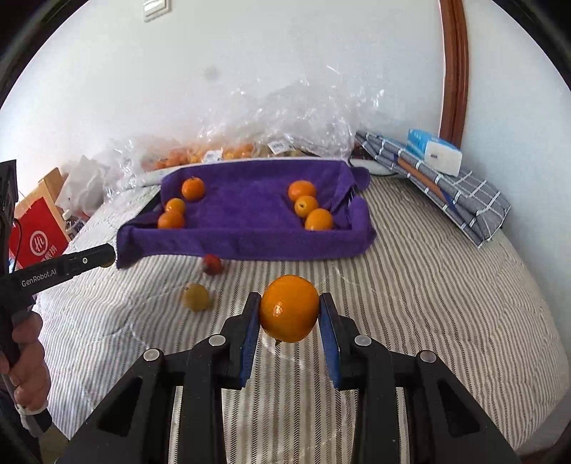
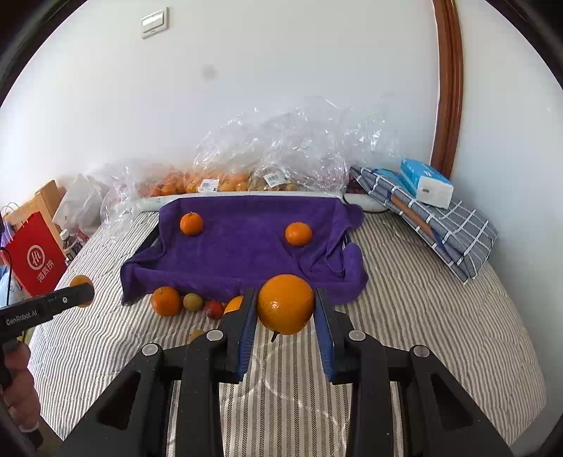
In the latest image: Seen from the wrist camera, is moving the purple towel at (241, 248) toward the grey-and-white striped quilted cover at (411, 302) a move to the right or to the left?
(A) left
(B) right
B
